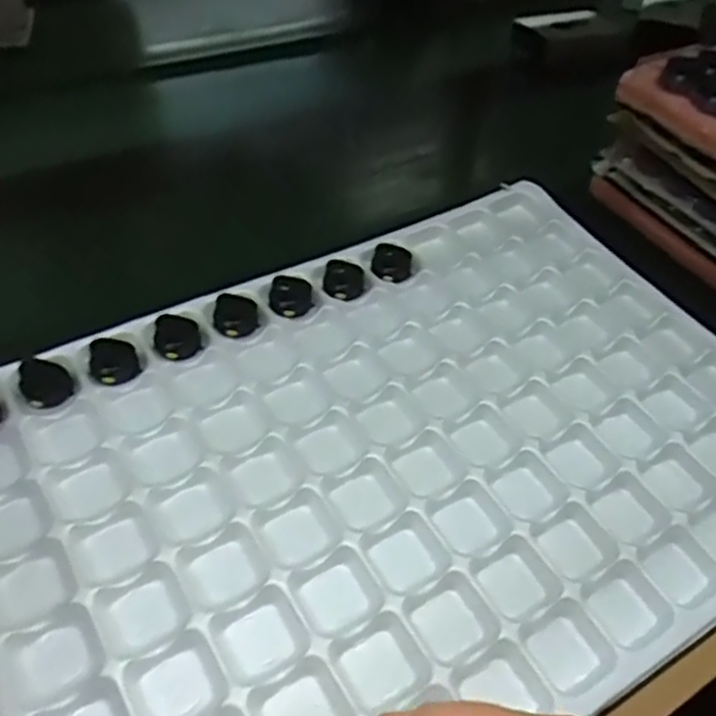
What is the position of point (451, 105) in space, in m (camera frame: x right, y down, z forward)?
(0.142, -0.384, 1.109)

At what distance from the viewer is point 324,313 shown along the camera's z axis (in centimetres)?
53.0

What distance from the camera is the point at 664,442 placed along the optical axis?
0.469 m

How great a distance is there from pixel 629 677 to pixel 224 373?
294 millimetres

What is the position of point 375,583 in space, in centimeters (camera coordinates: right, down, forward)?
(0.9, 12.0, 38.7)

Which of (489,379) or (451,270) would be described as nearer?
(489,379)

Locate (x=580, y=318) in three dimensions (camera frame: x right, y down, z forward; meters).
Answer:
(0.166, -0.029, 0.541)

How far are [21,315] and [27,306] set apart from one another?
0.015 m

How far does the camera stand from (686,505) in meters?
0.450

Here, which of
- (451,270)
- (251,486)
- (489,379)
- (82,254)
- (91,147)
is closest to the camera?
(251,486)

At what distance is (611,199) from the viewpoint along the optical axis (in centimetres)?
65.9

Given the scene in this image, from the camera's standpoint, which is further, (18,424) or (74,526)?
(18,424)

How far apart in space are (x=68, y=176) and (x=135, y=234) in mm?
113

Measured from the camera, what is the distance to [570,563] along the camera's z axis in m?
0.414

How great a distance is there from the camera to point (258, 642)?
37.0 cm

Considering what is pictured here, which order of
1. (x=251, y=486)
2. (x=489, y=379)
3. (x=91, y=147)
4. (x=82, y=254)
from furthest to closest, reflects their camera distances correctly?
(x=91, y=147) > (x=82, y=254) > (x=489, y=379) > (x=251, y=486)

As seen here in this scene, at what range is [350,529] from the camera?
408 millimetres

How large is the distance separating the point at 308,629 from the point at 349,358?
0.195 metres

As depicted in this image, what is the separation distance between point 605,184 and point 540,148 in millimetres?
217

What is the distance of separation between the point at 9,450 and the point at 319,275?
0.801 ft

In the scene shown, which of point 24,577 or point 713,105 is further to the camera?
point 713,105

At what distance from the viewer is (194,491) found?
420 mm

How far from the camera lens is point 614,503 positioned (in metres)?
0.439
